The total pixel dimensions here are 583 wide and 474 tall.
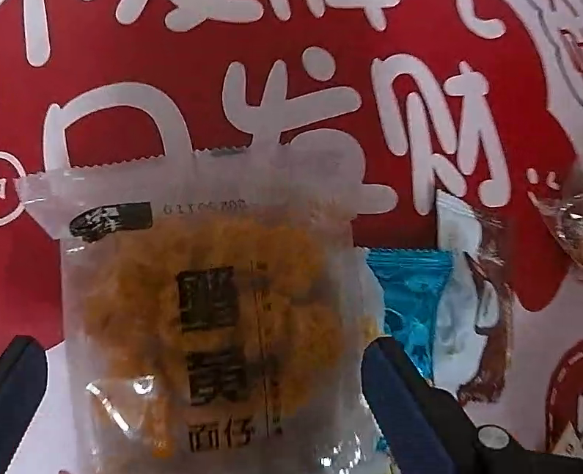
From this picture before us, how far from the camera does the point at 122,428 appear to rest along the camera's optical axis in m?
0.11

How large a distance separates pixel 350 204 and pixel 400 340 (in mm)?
58

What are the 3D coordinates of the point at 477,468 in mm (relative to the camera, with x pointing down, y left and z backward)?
(44, -38, -75)

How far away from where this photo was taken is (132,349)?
0.371 ft

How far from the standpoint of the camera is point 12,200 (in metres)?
0.15

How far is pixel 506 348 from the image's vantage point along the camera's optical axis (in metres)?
0.18

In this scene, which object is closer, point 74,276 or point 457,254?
point 74,276

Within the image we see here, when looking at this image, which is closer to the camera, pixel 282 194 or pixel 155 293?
pixel 155 293

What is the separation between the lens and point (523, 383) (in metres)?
0.19

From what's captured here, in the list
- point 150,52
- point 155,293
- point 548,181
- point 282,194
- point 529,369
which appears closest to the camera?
point 155,293

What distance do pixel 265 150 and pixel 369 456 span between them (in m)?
0.12

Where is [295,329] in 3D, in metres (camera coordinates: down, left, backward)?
(0.026, -0.002, -0.128)

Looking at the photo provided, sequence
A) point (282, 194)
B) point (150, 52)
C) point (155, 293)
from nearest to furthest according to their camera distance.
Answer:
point (155, 293) < point (282, 194) < point (150, 52)

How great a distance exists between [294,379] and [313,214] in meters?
0.05

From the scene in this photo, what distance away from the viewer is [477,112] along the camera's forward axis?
20.8 centimetres

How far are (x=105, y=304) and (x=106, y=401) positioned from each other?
1.09 inches

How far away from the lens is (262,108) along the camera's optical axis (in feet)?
0.58

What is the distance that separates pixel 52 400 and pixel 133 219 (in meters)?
0.08

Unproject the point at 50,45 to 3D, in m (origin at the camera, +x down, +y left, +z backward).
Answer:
(-0.082, 0.099, -0.159)

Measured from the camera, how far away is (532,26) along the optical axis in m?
0.24

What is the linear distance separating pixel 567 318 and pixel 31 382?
0.786 ft

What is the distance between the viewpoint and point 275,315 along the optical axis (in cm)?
12.6

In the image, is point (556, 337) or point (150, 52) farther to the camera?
point (556, 337)
